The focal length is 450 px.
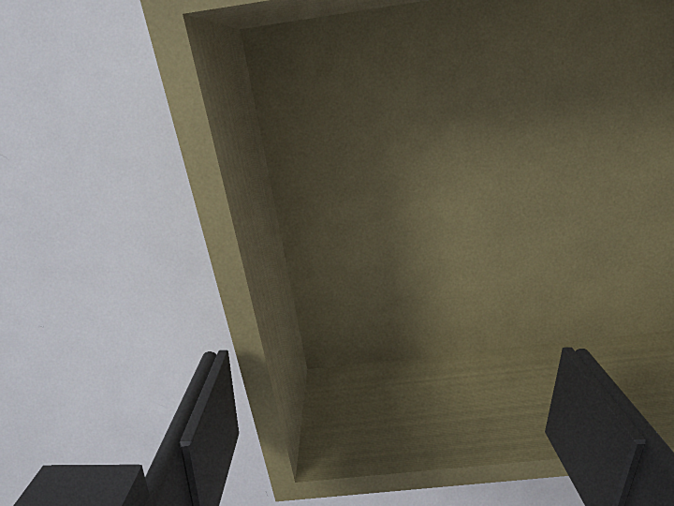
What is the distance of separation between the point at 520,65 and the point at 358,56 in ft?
0.138

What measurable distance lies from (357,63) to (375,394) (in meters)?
0.096

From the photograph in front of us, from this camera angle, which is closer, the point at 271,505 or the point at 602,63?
the point at 602,63

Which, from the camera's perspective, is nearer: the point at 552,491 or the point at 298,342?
the point at 298,342

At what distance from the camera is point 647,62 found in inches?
4.60

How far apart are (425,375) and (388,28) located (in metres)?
0.102

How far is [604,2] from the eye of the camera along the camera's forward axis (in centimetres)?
11.1

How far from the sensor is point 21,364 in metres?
0.160

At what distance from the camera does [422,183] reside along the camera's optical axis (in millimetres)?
130

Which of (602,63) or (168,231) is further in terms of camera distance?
(168,231)

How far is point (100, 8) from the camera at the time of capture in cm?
11.6

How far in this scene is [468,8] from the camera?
0.112 meters

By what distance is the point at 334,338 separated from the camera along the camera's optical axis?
15.1 centimetres

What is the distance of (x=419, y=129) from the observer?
0.124 m

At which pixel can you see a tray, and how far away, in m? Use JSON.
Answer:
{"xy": [428, 221], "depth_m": 0.134}

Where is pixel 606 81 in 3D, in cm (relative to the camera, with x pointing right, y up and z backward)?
(7.0, 4.5, -11.9)

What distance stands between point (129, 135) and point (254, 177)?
0.148 feet

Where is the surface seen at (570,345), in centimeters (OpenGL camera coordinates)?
(7.7, -3.0, -14.9)
